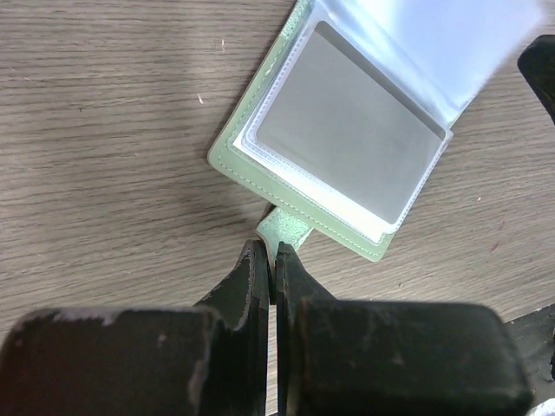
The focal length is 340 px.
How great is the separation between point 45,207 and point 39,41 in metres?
0.057

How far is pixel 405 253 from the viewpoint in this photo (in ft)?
0.651

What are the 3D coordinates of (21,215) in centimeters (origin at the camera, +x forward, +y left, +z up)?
(12.2, 9.3, -0.2)

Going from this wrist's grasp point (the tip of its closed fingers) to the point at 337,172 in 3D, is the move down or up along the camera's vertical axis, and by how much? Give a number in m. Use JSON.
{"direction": "up", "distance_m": 0.035}

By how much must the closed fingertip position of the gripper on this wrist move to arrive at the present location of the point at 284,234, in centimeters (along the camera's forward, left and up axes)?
(1.2, -0.6, 0.7)

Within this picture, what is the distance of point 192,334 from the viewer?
0.032 meters

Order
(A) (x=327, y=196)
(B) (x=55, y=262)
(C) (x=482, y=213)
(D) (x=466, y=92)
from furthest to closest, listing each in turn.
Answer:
1. (C) (x=482, y=213)
2. (D) (x=466, y=92)
3. (A) (x=327, y=196)
4. (B) (x=55, y=262)

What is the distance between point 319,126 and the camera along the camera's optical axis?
0.147 m

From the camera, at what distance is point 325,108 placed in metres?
0.146

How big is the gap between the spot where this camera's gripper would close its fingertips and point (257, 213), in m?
0.019

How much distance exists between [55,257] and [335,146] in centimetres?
12.3

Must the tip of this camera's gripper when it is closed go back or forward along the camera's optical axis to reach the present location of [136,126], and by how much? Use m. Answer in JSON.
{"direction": "back", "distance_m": 0.021}

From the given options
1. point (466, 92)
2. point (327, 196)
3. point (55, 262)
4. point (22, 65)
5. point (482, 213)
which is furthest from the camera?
point (482, 213)

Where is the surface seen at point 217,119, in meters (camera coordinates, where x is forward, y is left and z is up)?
(0.139, 0.025, 0.037)

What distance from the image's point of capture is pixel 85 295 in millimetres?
138

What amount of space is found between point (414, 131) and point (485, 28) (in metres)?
0.070

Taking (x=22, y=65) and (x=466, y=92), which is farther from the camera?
(x=466, y=92)

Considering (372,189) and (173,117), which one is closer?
(173,117)

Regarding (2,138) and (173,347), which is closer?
(173,347)

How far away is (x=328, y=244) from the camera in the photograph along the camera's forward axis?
17.6 centimetres

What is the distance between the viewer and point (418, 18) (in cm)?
15.5

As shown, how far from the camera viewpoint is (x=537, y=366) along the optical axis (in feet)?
0.960

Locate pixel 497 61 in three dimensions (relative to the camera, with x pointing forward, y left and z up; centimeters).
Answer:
(18.4, -12.0, 8.1)

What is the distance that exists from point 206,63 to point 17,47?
6.1 centimetres

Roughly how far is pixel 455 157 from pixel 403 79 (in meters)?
0.062

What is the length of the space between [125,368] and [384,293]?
0.626 feet

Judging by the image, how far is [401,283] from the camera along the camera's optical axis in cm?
20.4
